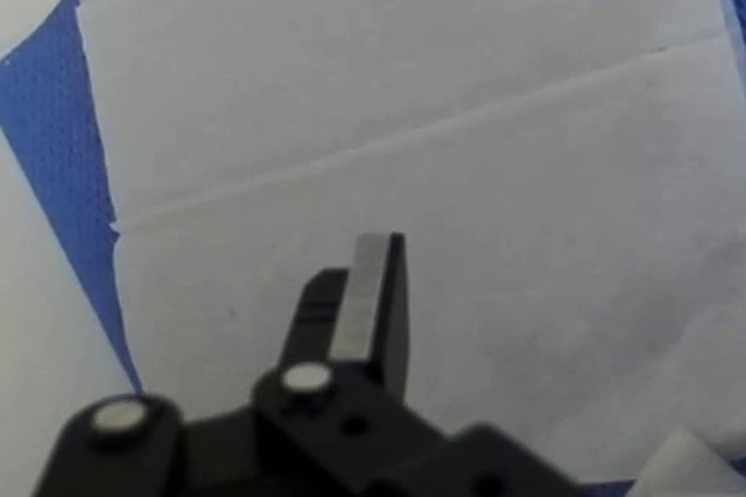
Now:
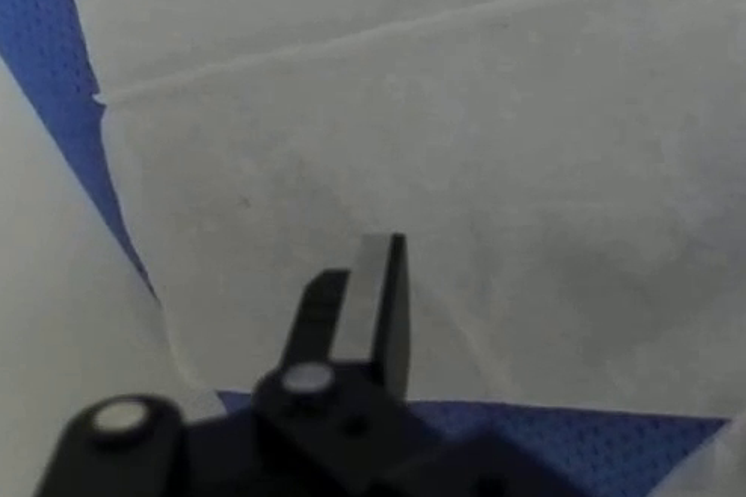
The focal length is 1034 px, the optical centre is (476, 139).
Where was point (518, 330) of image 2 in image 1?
[461, 415]
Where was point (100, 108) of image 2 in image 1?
[115, 235]
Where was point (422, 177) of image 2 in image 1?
hidden
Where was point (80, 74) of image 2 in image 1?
[101, 208]
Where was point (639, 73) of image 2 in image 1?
[555, 176]
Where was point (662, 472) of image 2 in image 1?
out of view
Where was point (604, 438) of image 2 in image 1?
out of view
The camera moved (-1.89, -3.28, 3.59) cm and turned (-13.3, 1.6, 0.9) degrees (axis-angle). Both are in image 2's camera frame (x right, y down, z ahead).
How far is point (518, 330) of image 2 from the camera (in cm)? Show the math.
Match in image 1: (461, 415)
Lens distortion: small
Without the rotation = (461, 415) rotated by (13.3, -1.6, -0.9) degrees = (435, 169)
Disparity in y = 169 - 330 = -161 px
Pixels from centre = 169 - 139 = 30 px
Depth = (focal length × move down - pixels from centre × move ahead) / disparity = (1034 × (-3.28) - 30 × 3.59) / (-161) = (-3391.52 - 107.7) / (-161) = -3499.22 / (-161) = 21.7 cm
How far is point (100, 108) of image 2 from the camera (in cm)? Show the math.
Match in image 1: (115, 235)
Lens distortion: small
Without the rotation = (115, 235) rotated by (13.3, -1.6, -0.9) degrees = (80, 0)
Disparity in y = 0 - 108 = -108 px
Pixels from centre = 0 - 139 = -139 px
Depth = (focal length × move down - pixels from centre × move ahead) / disparity = (1034 × (-3.28) - (-139) × 3.59) / (-108) = (-3391.52 - (-499.01)) / (-108) = -2892.51 / (-108) = 26.8 cm
